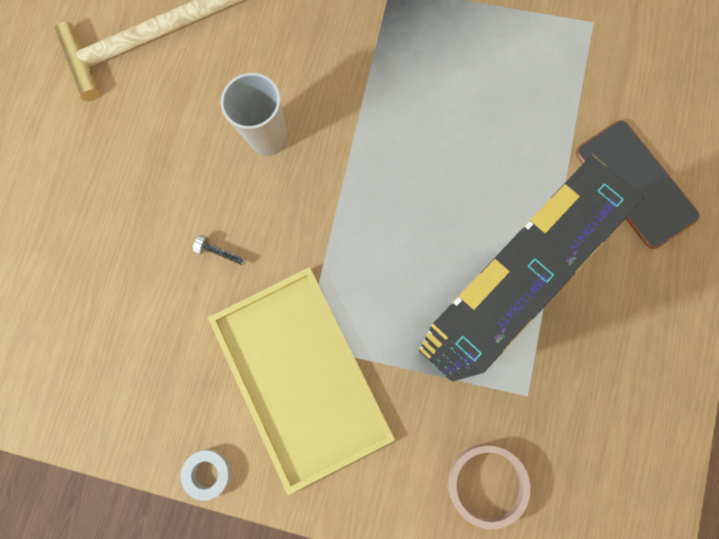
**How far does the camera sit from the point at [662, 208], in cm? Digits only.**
80.9

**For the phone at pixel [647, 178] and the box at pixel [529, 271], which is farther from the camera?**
phone

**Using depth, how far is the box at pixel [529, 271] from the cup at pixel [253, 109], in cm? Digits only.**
45.8

